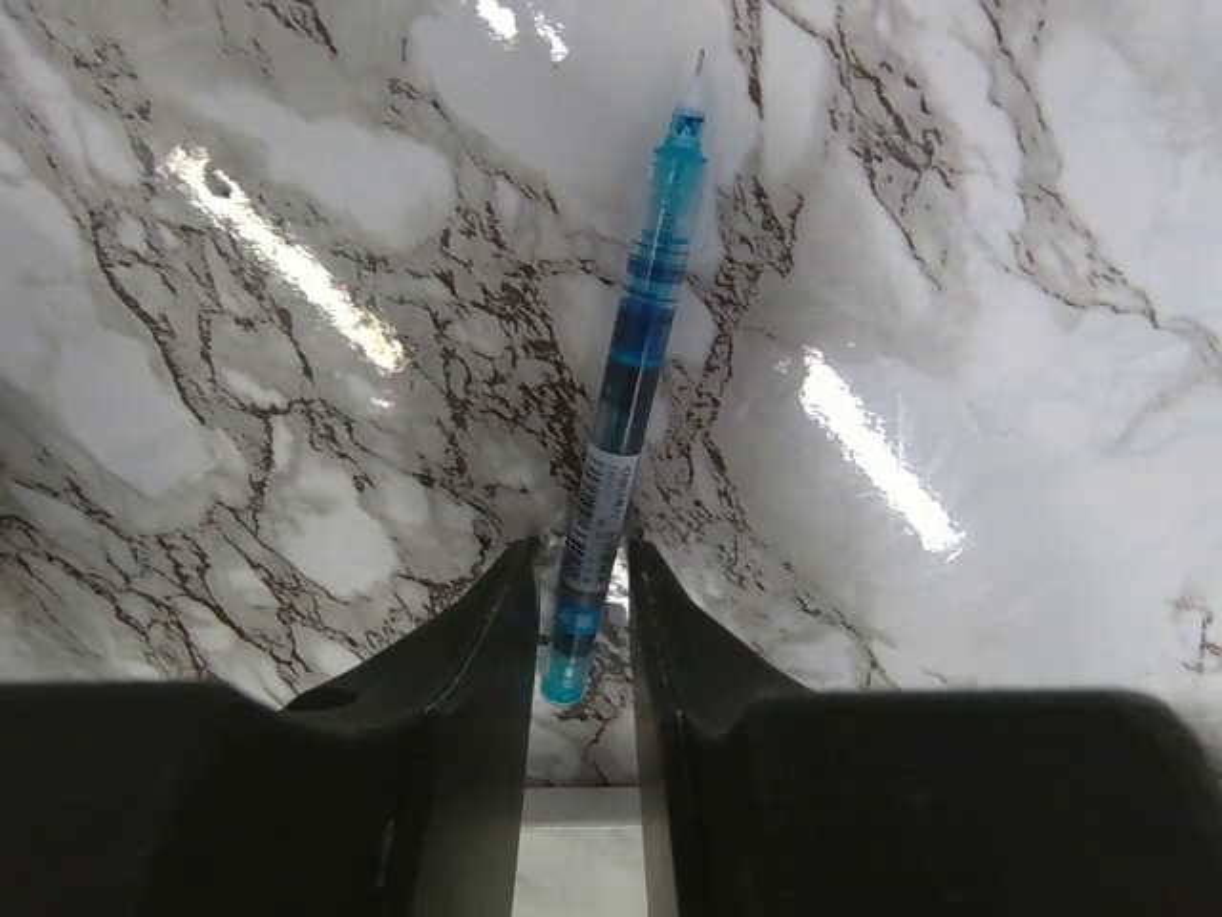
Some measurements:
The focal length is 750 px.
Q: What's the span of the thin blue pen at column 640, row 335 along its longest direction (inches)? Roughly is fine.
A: 5
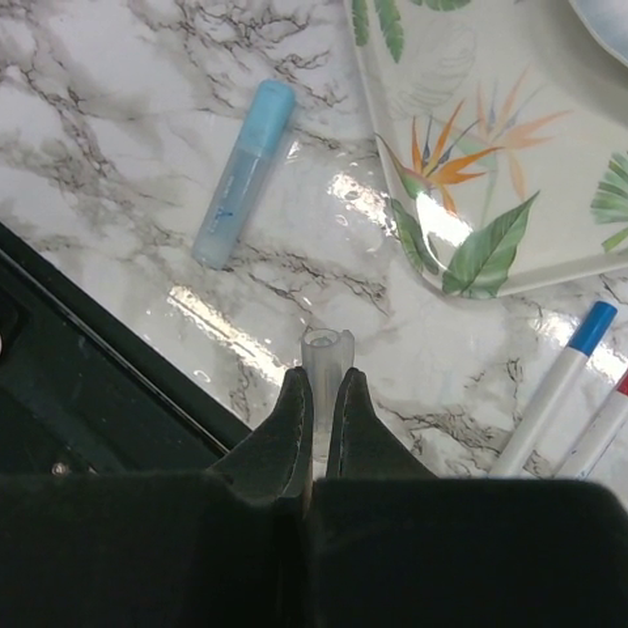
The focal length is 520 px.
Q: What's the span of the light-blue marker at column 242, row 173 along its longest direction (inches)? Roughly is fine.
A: 5
